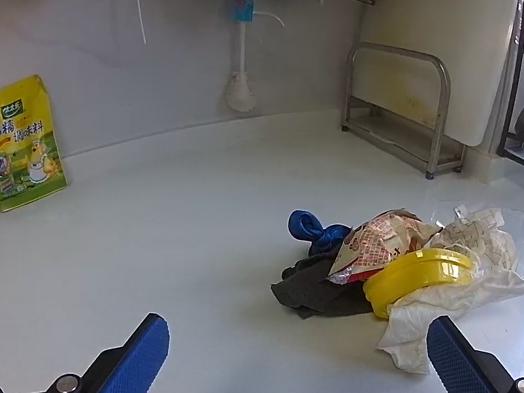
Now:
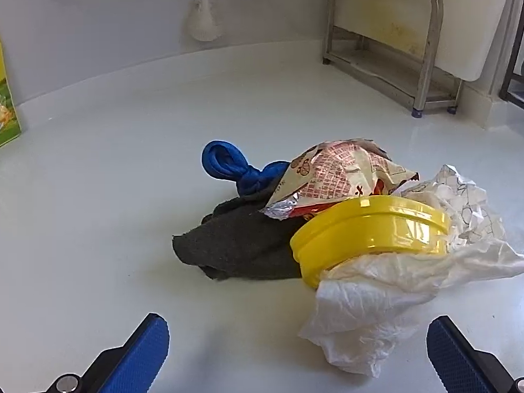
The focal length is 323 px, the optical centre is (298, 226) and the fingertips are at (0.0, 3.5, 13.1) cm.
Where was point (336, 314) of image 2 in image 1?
[403, 329]
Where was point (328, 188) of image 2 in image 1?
[373, 257]
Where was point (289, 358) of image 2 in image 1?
[360, 370]
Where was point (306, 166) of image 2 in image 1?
[356, 243]
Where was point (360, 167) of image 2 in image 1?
[396, 233]
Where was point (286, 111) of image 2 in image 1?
[322, 178]
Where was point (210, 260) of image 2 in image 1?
[305, 301]
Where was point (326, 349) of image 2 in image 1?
[396, 356]
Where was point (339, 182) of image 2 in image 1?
[380, 252]
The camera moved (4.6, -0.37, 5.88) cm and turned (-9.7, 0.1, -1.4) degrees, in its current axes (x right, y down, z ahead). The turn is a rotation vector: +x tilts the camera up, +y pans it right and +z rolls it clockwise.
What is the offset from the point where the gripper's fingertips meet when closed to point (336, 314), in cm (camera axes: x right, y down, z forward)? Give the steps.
Same point in image 1: (403, 329)
Lens distortion: too large to triangulate
Depth ≈ 12.9 cm
Right of the camera = (x - centre x) × depth / focal length = (336 - 298) × 12.9 / 323 = 1.5 cm
Down from the camera = (y - centre y) × depth / focal length = (314 - 226) × 12.9 / 323 = 3.5 cm
Offset = (right, down, depth) - fingertips = (1.5, 3.5, 12.9) - (0.0, 3.5, 13.1) = (1.5, 0.0, -0.2) cm
Between the fingers? yes
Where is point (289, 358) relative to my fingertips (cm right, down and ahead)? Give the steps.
Same point in image 1: (360, 370)
Lens distortion: too large to triangulate
Depth ≈ 14.9 cm
Right of the camera ≈ -0.4 cm
Down from the camera ≈ 6.4 cm
Offset = (right, down, depth) - fingertips = (-0.4, 6.4, 14.9) - (0.0, 3.5, 13.1) = (-0.4, 2.9, 1.8) cm
Between the fingers? no
